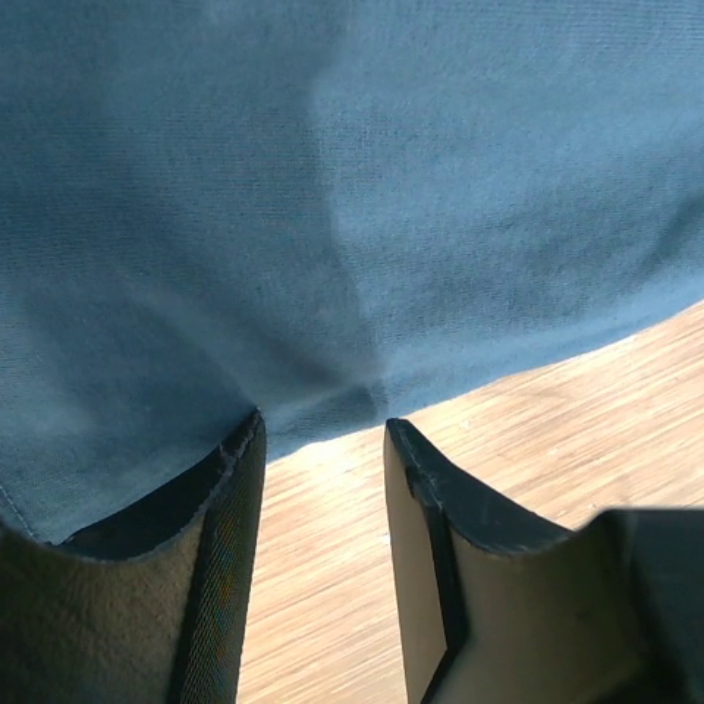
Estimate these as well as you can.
**How far is the blue-grey cloth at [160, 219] from the end of the gripper fingers in m? Just the number.**
0.068

